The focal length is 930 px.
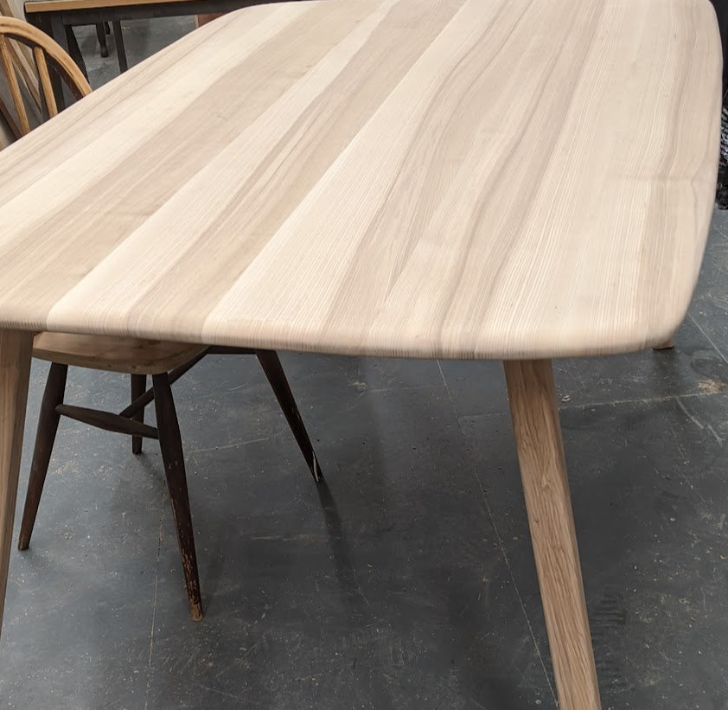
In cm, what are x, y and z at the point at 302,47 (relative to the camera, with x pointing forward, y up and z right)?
(163, 53, -11)

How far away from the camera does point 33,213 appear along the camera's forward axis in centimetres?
106

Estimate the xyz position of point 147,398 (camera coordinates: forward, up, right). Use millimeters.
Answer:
(1592, -74, -373)

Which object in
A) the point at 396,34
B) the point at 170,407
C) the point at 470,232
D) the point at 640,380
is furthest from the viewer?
the point at 640,380

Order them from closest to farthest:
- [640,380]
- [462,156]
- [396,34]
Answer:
[462,156], [396,34], [640,380]

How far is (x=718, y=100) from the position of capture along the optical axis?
1261 millimetres

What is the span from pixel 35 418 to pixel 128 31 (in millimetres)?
3471

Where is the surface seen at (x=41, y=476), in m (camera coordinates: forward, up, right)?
(1.63, -0.22, -0.57)

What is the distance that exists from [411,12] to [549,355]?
1.21 meters

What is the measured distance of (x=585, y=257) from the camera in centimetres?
89

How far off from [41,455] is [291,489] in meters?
0.48

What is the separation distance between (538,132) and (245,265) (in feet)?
1.55

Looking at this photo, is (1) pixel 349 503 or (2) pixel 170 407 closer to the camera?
(2) pixel 170 407

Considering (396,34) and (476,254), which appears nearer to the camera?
(476,254)

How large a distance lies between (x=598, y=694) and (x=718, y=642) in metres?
0.35

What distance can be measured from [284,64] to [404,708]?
103 centimetres

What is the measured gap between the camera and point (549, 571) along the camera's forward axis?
105 centimetres

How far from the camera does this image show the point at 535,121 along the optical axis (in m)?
1.22

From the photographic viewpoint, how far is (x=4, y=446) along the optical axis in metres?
1.19

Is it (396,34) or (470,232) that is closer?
(470,232)

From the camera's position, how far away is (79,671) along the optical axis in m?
1.45

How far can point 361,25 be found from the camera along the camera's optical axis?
1.73m

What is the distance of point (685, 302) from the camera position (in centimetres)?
82
